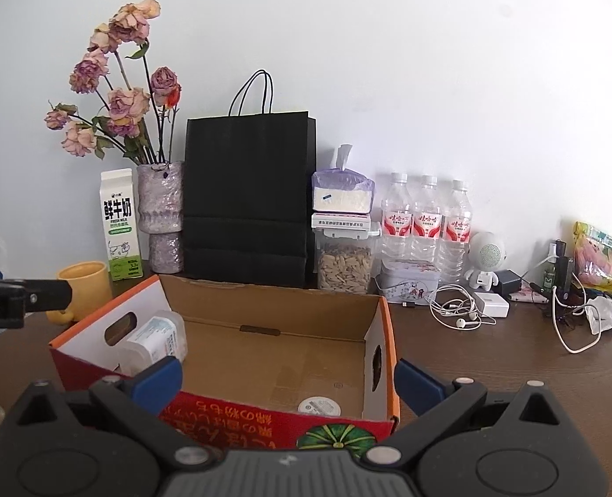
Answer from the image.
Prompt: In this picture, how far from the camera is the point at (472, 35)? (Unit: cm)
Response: 53.3 cm

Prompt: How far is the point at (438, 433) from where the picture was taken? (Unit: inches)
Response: 2.3 in

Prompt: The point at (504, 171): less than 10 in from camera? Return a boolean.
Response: false

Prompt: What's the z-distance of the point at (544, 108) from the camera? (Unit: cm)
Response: 53.9 cm

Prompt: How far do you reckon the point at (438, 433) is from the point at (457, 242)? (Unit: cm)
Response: 60.7 cm

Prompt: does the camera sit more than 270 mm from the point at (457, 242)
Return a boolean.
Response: true

